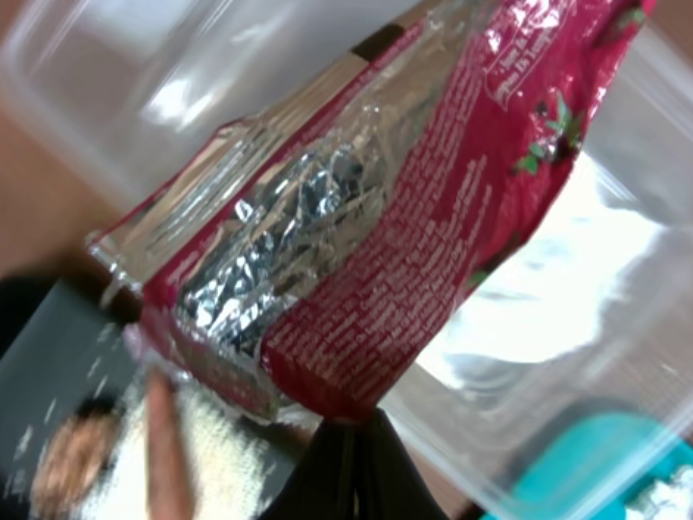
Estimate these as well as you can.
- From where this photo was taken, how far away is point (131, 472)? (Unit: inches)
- About 12.7 inches
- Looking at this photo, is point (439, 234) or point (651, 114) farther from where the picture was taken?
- Point (651, 114)
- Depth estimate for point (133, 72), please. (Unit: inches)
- About 11.7 inches
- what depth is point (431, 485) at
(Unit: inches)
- About 12.4 inches
